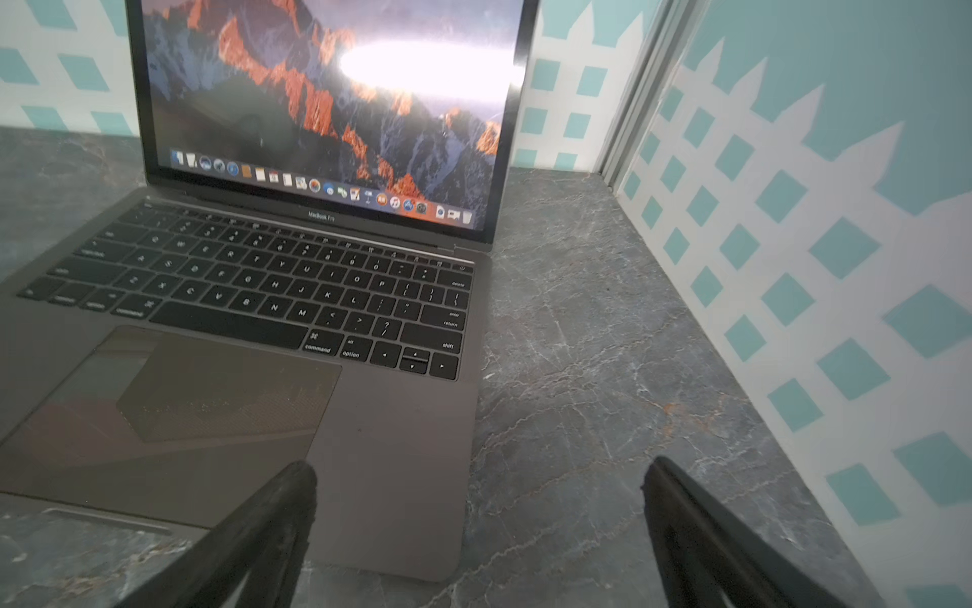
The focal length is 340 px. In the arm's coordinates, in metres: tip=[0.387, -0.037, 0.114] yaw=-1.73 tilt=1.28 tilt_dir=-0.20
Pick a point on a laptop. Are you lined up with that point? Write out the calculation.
Laptop: pixel (251, 324)
Spot straight below the gripper: (450, 568)
Offset right in the image: about -0.143 m
Offset up in the image: about 0.117 m
Image right, in the arm's axes = (cos(yaw), sin(yaw)) = (cos(-1.73), sin(-1.73)) = (-0.159, -0.987)
Image up, in the arm's axes = (-sin(yaw), cos(yaw)) = (0.987, -0.159)
Move = offset right * image right + offset up * image up = -0.143 * (-0.159, -0.987) + 0.117 * (0.987, -0.159) = (0.138, 0.123) m
New position = tip + move = (0.387, -0.037) + (0.138, 0.123) = (0.525, 0.086) m
Distance to move = sqrt(0.138^2 + 0.123^2) = 0.185 m
Lined up (within 0.02 m)? 0.185 >= 0.02, so no
